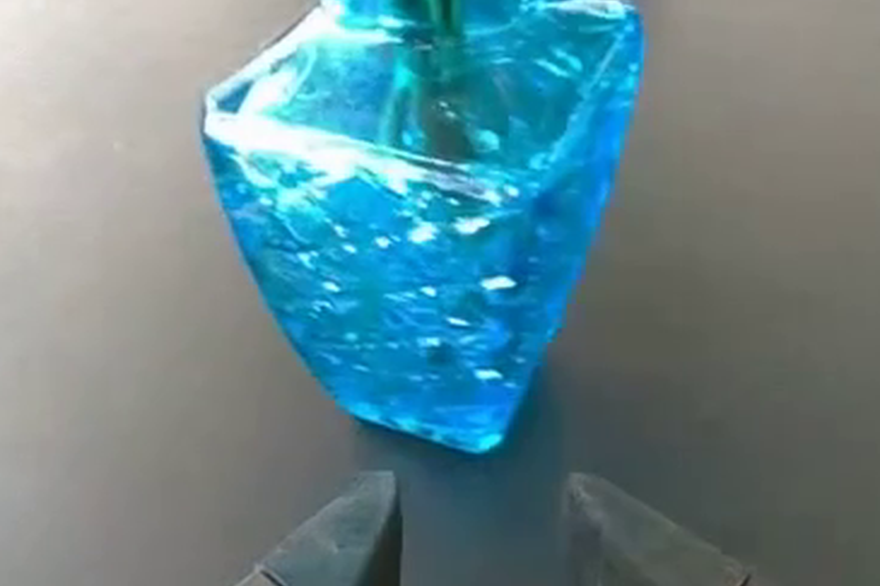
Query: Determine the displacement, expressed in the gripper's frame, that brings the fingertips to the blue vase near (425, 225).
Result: 0.9 centimetres left, 3.4 centimetres up, 3.8 centimetres forward
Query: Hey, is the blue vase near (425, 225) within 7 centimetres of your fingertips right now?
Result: Yes
